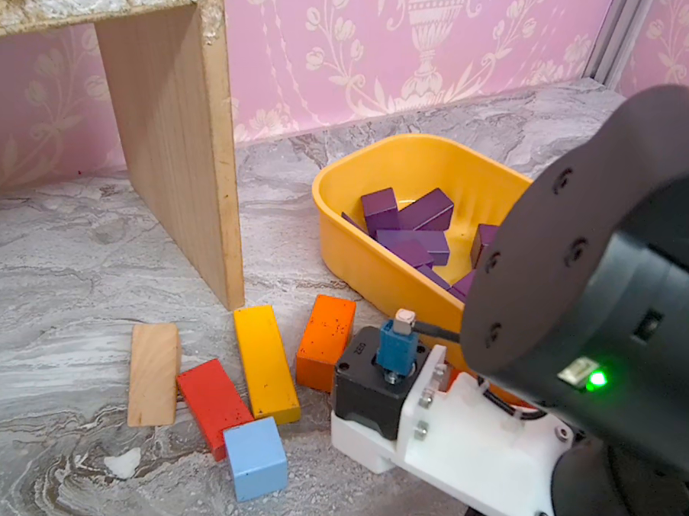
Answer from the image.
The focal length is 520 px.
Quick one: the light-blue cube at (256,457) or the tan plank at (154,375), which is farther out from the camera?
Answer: the tan plank
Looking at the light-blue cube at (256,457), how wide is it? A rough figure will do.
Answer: 3 centimetres
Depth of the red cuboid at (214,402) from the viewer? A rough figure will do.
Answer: 32 centimetres
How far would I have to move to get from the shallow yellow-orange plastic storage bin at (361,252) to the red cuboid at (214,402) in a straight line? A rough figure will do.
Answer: 14 centimetres
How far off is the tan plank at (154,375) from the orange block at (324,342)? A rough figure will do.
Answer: 11 centimetres
